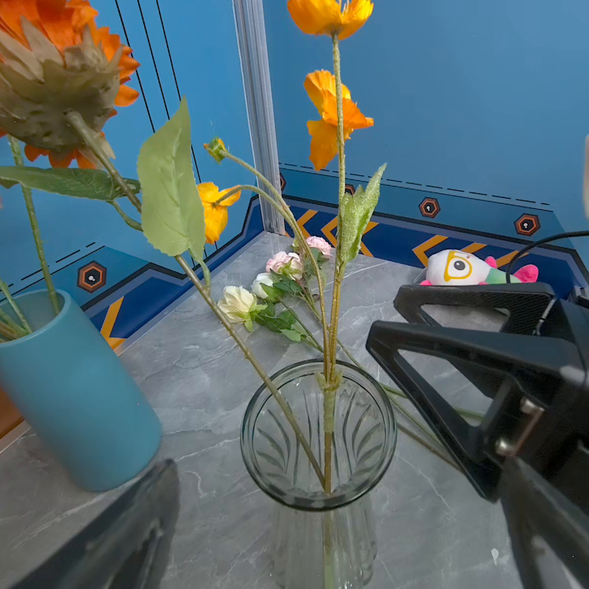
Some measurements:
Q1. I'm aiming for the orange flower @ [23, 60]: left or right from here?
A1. Left

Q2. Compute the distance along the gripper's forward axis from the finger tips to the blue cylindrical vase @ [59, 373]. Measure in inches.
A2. Approx. 6.7 inches

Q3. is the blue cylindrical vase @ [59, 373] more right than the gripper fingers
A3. No

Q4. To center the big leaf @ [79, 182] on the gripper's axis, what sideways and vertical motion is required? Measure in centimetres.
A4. Left by 15.0 centimetres, up by 5.3 centimetres

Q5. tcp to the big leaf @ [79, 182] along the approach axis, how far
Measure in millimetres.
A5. Approx. 138 millimetres

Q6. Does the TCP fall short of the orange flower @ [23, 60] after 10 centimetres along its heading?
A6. Yes

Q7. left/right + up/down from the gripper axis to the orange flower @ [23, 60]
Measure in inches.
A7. Left by 5.8 inches, up by 4.3 inches

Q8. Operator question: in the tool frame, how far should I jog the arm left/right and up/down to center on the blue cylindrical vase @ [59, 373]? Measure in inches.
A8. Left by 9.6 inches, down by 4.2 inches

